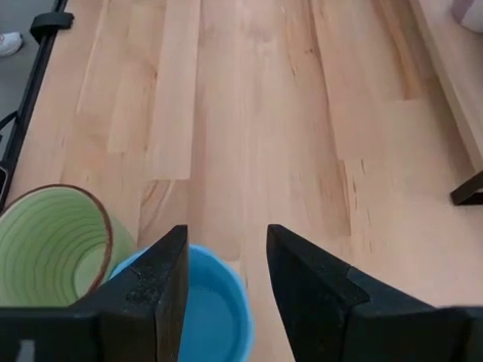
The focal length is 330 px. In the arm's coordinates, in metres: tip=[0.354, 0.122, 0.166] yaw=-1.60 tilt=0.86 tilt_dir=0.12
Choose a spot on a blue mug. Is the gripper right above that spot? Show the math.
Blue mug: at (217, 329)
Where the gripper would land: (244, 284)
Gap right in the picture ~ -0.027 m
Gap up in the picture ~ -0.017 m
Picture right, in the arm's axes = (cos(yaw), sin(yaw)) = (cos(-1.60), sin(-1.60)) = (-0.029, -1.000)
Picture up, in the arm's axes = (-sin(yaw), cos(yaw)) = (1.000, -0.029)
Move = gap right * picture right + gap up * picture up = -0.027 * (-0.029, -1.000) + (-0.017) * (1.000, -0.029) = (-0.016, 0.027) m
Goal = tip + move = (0.354, 0.122) + (-0.016, 0.027) = (0.338, 0.149) m
Length of the move = sqrt((-0.016)**2 + 0.027**2) = 0.031 m
Lined up (within 0.02 m)? 0.031 >= 0.02, so no
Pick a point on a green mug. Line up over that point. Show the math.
Green mug: at (55, 245)
Where the gripper would land: (244, 284)
Gap right in the picture ~ -0.141 m
Gap up in the picture ~ 0.038 m
Picture right, in the arm's axes = (cos(yaw), sin(yaw)) = (cos(-1.60), sin(-1.60)) = (-0.029, -1.000)
Picture up, in the arm's axes = (-sin(yaw), cos(yaw)) = (1.000, -0.029)
Move = gap right * picture right + gap up * picture up = -0.141 * (-0.029, -1.000) + 0.038 * (1.000, -0.029) = (0.042, 0.140) m
Goal = tip + move = (0.354, 0.122) + (0.042, 0.140) = (0.396, 0.262) m
Length of the move = sqrt(0.042**2 + 0.140**2) = 0.146 m
Already lined up (within 0.02 m)? 0.146 >= 0.02, so no
